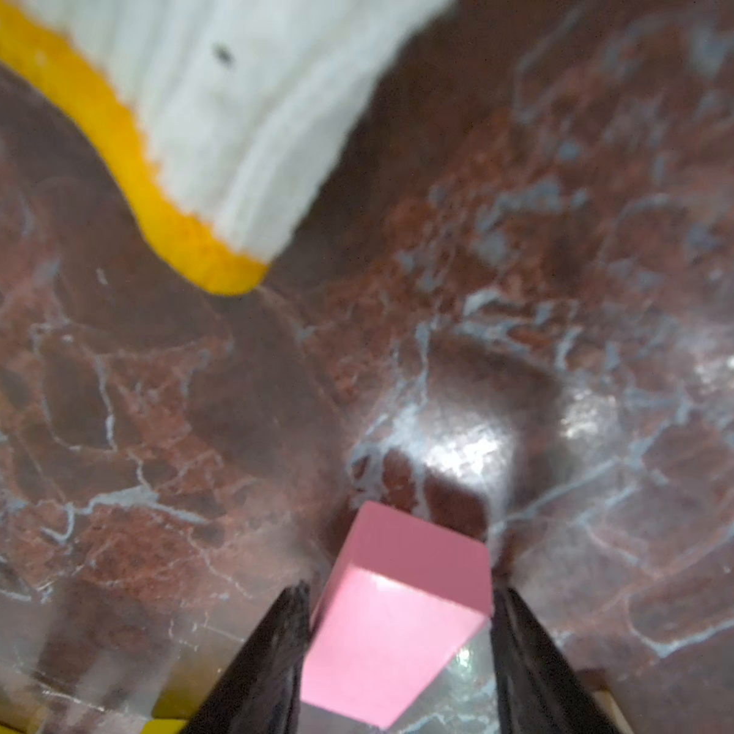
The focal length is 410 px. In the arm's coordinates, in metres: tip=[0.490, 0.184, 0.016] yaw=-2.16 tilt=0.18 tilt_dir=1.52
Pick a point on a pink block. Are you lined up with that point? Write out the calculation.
Pink block: at (403, 607)
Where the gripper would land: (400, 602)
Error right in the picture ≈ 0.002 m
Error up in the picture ≈ 0.013 m
Picture right, in the arm's axes = (cos(yaw), sin(yaw)) = (cos(-2.16), sin(-2.16)) = (-0.556, -0.831)
Picture up, in the arm's axes = (-sin(yaw), cos(yaw)) = (0.831, -0.556)
Move = error right * picture right + error up * picture up = 0.002 * (-0.556, -0.831) + 0.013 * (0.831, -0.556) = (0.010, -0.009) m
Target = tip + move = (0.490, 0.184) + (0.010, -0.009) = (0.500, 0.175) m
Distance to move = sqrt(0.010^2 + (-0.009)^2) = 0.013 m
Lined up (within 0.02 m)? 0.013 < 0.02, so yes
